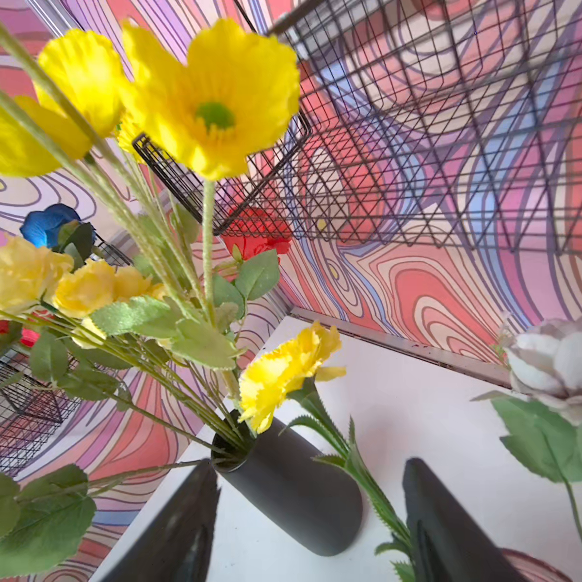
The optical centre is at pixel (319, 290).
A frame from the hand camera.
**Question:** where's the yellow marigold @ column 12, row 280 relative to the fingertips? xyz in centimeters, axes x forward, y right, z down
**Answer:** [11.0, -18.7, -5.7]

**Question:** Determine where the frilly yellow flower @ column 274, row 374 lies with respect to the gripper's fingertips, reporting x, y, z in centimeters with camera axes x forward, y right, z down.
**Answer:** [8.0, -1.9, -0.8]

